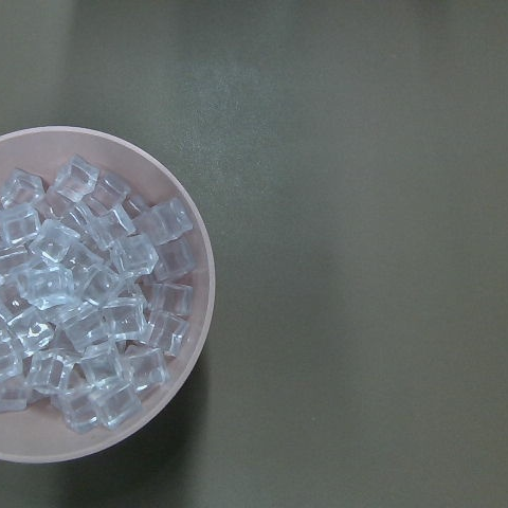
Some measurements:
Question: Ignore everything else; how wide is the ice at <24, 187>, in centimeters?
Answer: About 2.8 centimeters.

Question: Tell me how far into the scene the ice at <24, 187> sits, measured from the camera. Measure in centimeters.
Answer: About 34.1 centimeters.

